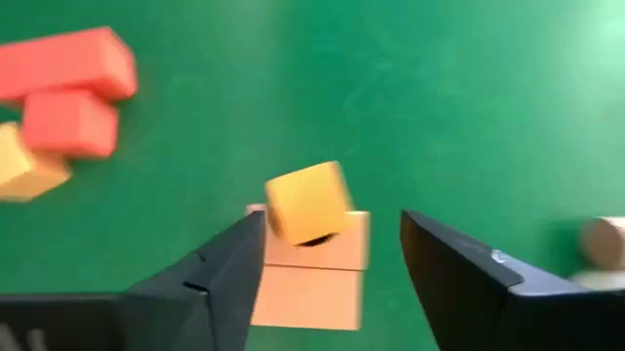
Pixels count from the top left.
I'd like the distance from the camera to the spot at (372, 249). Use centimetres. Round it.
19 centimetres
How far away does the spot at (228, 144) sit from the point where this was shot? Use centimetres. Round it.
20 centimetres
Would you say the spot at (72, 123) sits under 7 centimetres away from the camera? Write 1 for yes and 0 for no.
0
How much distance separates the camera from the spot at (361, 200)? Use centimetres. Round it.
19 centimetres
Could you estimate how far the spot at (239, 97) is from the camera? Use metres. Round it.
0.20 metres
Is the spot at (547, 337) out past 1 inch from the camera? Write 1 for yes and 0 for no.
1
